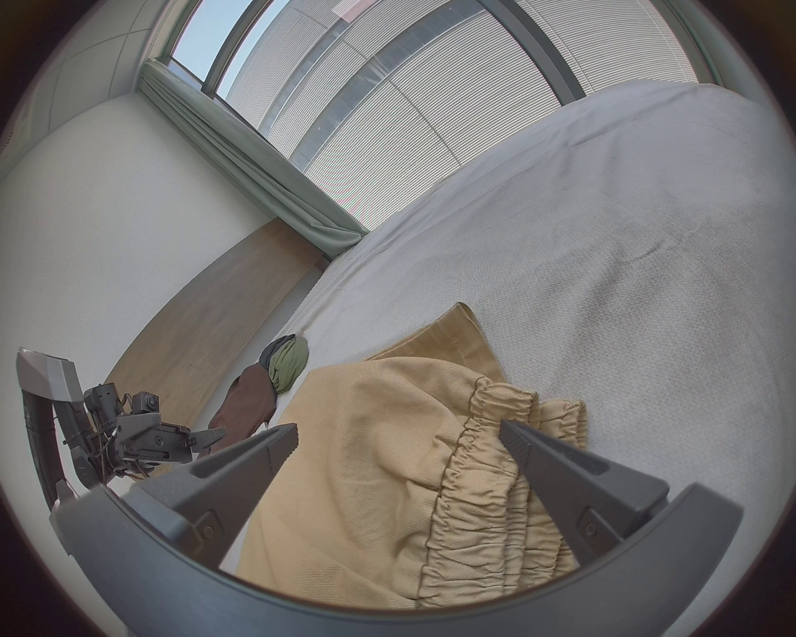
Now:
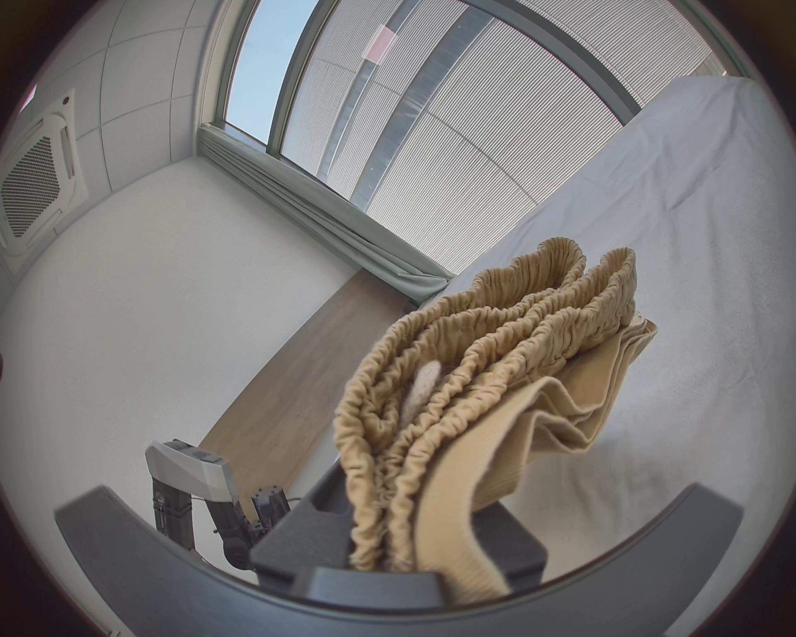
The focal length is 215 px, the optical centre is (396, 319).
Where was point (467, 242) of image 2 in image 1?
[386, 199]
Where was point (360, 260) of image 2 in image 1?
[275, 208]
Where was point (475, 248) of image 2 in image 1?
[393, 206]
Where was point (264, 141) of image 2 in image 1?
[201, 78]
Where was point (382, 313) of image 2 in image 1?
[291, 265]
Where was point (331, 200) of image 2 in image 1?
[255, 144]
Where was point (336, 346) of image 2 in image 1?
[236, 294]
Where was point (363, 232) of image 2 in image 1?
[281, 177]
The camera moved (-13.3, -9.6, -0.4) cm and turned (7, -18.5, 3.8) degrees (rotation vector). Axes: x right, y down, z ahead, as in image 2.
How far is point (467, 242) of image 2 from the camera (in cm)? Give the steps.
Same point in image 1: (386, 199)
Lens distortion: too large to triangulate
Depth ≈ 113.6 cm
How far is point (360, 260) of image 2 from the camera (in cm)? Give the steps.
Same point in image 1: (275, 208)
Lens distortion: too large to triangulate
Depth ≈ 129.7 cm
